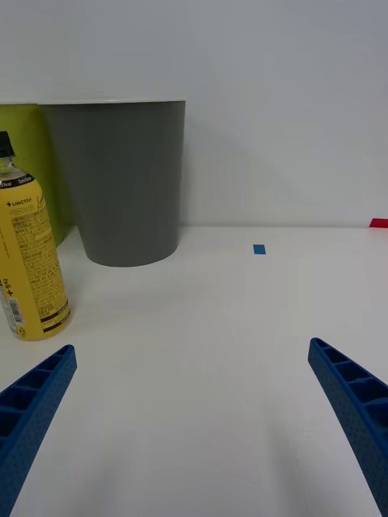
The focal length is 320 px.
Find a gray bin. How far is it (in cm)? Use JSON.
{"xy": [121, 182], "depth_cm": 42.0}
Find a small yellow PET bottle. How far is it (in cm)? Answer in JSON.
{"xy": [29, 266], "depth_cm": 30.0}
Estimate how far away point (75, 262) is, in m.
0.51
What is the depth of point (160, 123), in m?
0.40
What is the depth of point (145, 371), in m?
0.30
